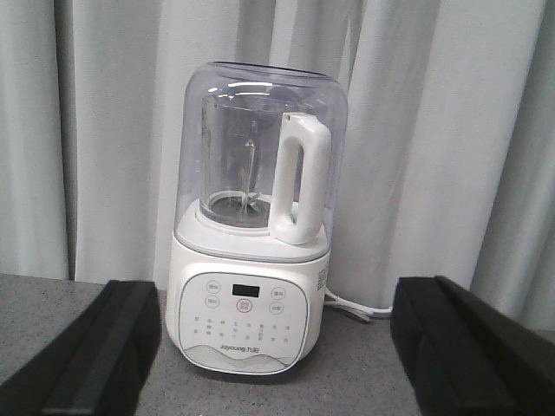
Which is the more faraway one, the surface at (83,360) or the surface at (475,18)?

The surface at (475,18) is the more distant one.

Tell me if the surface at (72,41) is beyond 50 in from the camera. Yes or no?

no

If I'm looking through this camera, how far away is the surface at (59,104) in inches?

24.5 in or so.

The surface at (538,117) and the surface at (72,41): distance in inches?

Straight line: 26.6 in.

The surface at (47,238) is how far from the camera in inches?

It's roughly 26.5 in from the lens.

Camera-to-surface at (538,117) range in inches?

24.9 in, roughly.

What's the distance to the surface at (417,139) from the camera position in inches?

It's roughly 25.6 in from the lens.

